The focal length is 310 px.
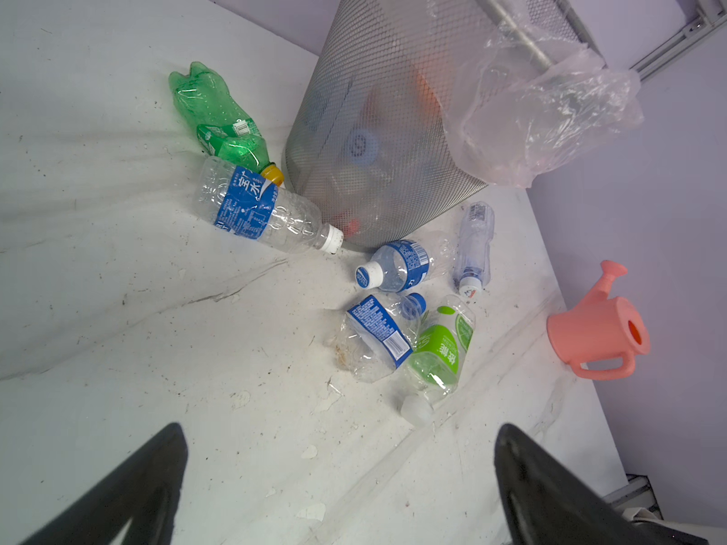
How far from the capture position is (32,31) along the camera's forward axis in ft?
0.96

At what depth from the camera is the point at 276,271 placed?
0.35 metres

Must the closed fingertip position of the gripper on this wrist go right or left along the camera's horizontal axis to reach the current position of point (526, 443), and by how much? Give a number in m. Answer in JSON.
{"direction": "right", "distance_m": 0.052}

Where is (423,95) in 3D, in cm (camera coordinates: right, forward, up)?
(4.4, 23.0, 12.4)

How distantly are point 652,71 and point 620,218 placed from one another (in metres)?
0.29

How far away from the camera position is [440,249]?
0.53 meters

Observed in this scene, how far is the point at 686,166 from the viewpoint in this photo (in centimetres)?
63.2

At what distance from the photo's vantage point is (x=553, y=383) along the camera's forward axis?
577mm

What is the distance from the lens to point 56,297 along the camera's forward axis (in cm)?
23.5

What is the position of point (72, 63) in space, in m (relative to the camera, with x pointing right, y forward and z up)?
(-0.312, 0.304, 0.210)

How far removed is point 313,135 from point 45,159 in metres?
0.25

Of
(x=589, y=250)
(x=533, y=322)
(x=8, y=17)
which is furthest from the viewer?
(x=589, y=250)

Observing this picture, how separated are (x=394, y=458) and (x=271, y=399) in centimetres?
15.7

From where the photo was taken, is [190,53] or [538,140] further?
[190,53]

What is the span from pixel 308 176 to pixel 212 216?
0.387 feet

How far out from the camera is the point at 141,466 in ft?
0.23

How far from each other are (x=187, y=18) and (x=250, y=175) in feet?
0.96

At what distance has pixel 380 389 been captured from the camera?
1.224ft

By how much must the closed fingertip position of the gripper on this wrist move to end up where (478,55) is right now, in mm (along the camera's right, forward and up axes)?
(76, 94, 173)

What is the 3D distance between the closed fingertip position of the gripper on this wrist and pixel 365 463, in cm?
27.7

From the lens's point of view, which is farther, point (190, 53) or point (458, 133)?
point (190, 53)

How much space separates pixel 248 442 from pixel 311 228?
20.7 centimetres

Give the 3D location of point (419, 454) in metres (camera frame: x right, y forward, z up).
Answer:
(0.065, 0.373, -0.203)

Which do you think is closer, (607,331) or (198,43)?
(198,43)

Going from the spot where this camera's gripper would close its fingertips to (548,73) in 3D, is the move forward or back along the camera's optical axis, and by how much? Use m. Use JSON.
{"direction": "forward", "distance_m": 0.087}

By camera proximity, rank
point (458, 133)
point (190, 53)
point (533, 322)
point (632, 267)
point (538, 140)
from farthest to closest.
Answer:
point (632, 267)
point (533, 322)
point (190, 53)
point (458, 133)
point (538, 140)

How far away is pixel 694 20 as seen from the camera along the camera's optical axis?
61.1 cm
